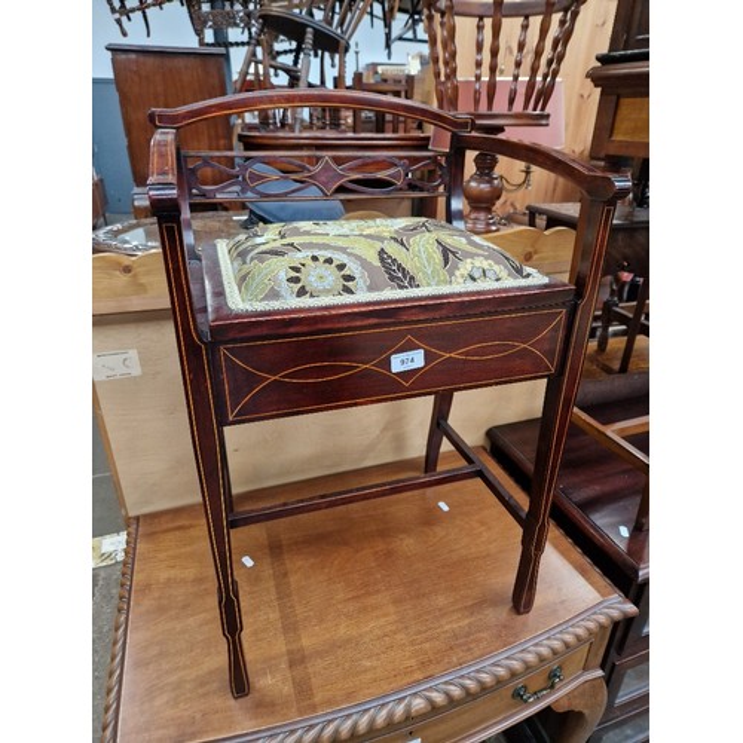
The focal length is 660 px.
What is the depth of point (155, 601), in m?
1.111
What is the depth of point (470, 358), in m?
0.835
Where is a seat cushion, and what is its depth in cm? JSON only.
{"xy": [361, 262], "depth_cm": 81.8}
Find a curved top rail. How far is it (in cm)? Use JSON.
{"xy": [300, 103], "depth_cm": 94.2}
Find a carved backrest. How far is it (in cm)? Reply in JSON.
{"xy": [317, 156], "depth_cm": 103.8}
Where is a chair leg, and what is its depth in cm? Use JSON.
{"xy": [205, 459], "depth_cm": 79.5}
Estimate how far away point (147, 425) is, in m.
1.226
